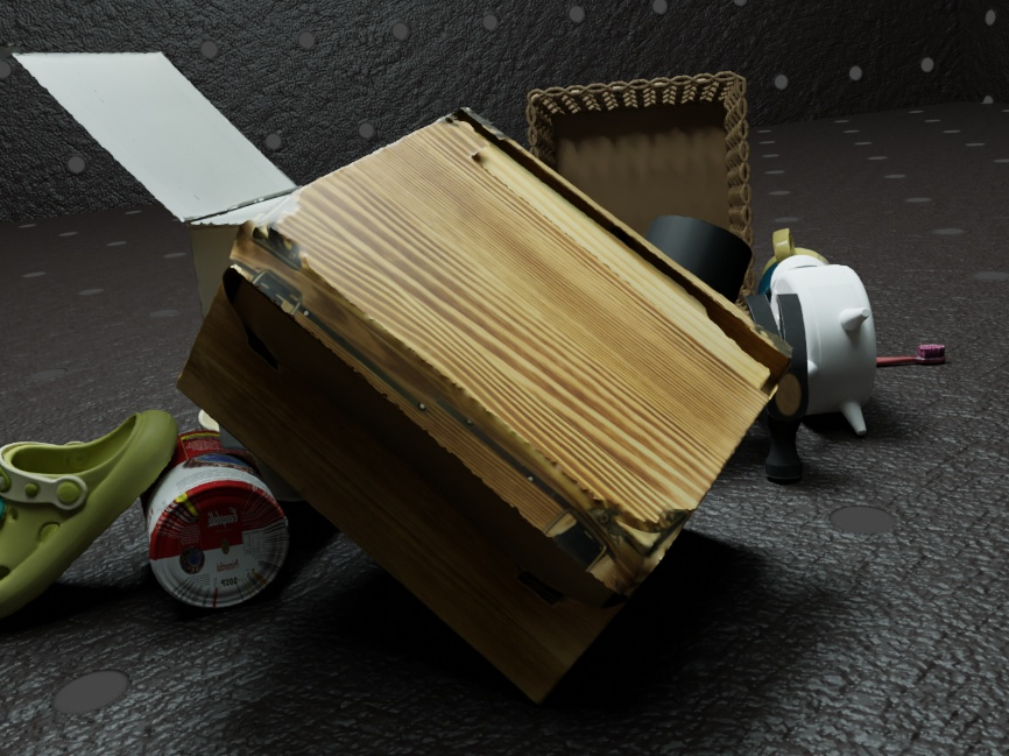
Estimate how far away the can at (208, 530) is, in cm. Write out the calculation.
Opposite edges: (213, 431), (213, 608)
Real size ≈ 12.1 cm
Size in pixels = 608 − 431 = 177 px
Focal length ≈ 1070 px
Depth = focal length × real size ÷ size in pixels = 1070 × 12.1 ÷ 177 = 73.1 cm
